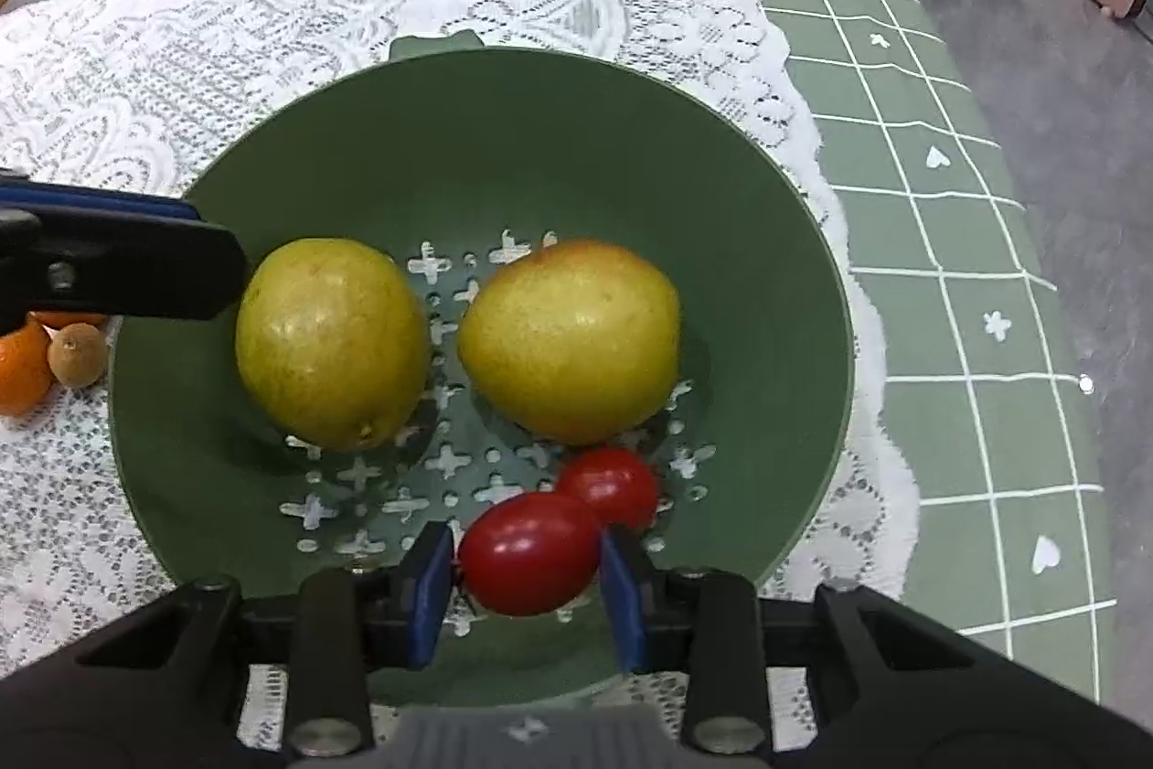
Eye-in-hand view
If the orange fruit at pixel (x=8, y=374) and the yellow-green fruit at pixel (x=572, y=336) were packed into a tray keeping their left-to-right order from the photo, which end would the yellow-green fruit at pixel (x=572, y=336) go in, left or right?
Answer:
right
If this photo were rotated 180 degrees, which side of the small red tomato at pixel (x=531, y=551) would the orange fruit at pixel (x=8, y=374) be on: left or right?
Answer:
right
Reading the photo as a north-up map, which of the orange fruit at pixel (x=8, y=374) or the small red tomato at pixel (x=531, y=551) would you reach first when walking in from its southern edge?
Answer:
the small red tomato
